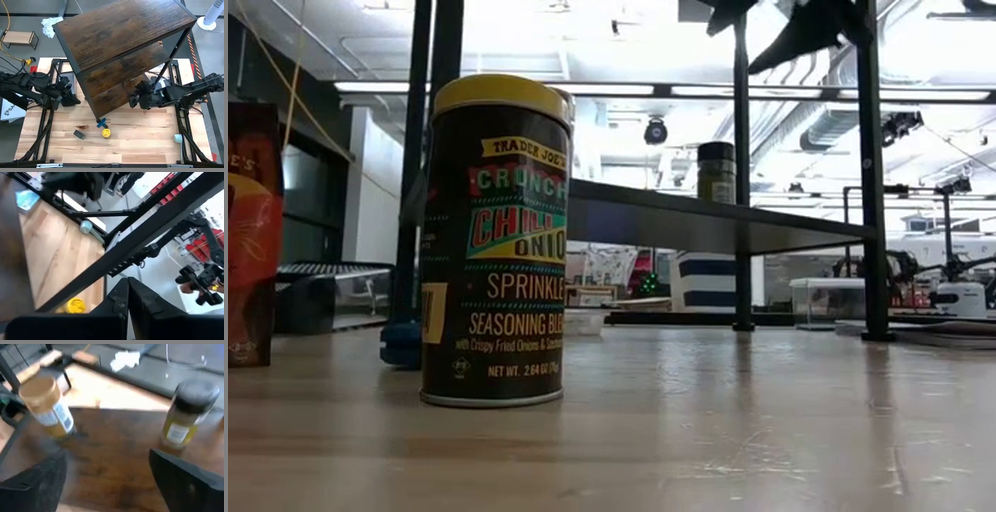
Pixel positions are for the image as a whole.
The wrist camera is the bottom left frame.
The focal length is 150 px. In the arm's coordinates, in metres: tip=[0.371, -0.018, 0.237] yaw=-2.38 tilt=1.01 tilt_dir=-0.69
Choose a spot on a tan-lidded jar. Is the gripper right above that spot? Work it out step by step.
Tan-lidded jar: at (44, 403)
Where the gripper would land: (120, 498)
Error right in the image ≈ -0.093 m
Error up in the image ≈ 0.108 m
Image right, in the arm's axes = (cos(yaw), sin(yaw)) = (cos(-2.38), sin(-2.38)) = (-0.724, -0.690)
Image up, in the arm's axes = (-sin(yaw), cos(yaw)) = (0.690, -0.724)
Move = error right · image right + error up · image up = -0.093 · (-0.724, -0.690) + 0.108 · (0.690, -0.724) = (0.142, -0.014) m
Goal = tip + move = (0.371, -0.018) + (0.142, -0.014) = (0.513, -0.032) m
Length of the move = √(0.142² + (-0.014)²) = 0.143 m
Lined up (within 0.02 m)? 0.143 ≥ 0.02, so no
